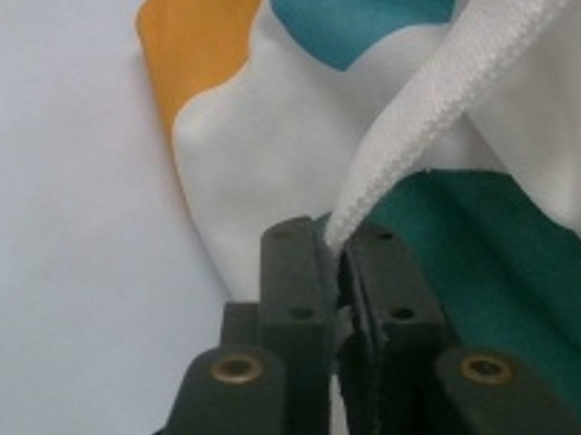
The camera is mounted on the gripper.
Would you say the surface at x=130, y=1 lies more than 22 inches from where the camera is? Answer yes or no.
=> No.
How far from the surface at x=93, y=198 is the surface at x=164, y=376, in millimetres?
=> 70 millimetres.
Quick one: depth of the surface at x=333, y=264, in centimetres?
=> 10.2 centimetres.
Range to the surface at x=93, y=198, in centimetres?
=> 21.5 centimetres.
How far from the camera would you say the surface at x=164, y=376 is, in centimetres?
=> 18.3 centimetres.
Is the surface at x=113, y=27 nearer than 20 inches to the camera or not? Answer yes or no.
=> Yes.
